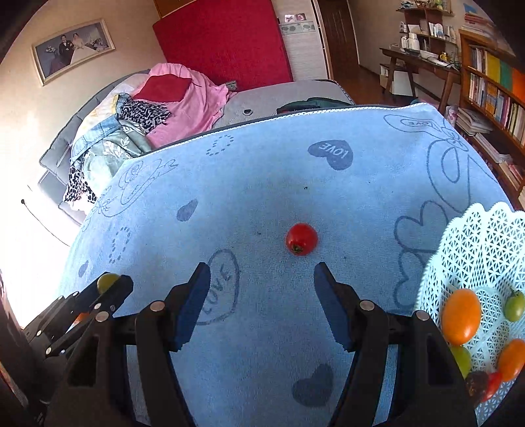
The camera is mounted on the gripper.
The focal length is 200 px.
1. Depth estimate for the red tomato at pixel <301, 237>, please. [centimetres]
16.9
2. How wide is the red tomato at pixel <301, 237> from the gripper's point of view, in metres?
0.027
